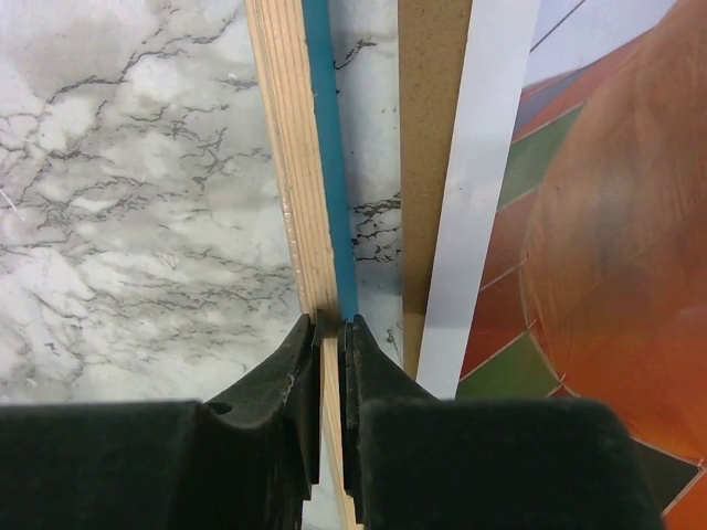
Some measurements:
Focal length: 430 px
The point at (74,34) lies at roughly 14 cm from the camera.
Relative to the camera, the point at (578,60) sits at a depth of 11 cm.
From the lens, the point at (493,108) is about 12 cm away.
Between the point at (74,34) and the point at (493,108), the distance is 14 cm.
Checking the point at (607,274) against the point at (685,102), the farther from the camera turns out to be the point at (607,274).
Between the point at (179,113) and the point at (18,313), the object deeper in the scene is the point at (18,313).
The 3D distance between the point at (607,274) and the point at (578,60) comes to 6 cm.
